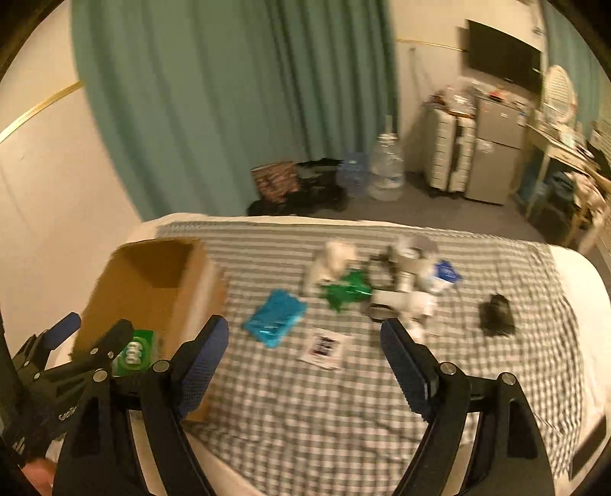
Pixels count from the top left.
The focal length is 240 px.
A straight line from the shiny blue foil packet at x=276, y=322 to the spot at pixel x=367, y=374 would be 17 centimetres long.
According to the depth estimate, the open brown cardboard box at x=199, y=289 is 31 centimetres from the camera.
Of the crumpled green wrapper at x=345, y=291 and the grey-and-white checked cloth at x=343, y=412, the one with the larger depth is the crumpled green wrapper.
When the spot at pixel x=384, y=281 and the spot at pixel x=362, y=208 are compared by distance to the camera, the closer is the spot at pixel x=384, y=281.
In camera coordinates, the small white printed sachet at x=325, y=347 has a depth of 34 centimetres.
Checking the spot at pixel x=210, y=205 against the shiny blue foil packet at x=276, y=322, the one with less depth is the shiny blue foil packet at x=276, y=322.
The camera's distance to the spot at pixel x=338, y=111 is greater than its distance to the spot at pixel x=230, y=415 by 135 centimetres.
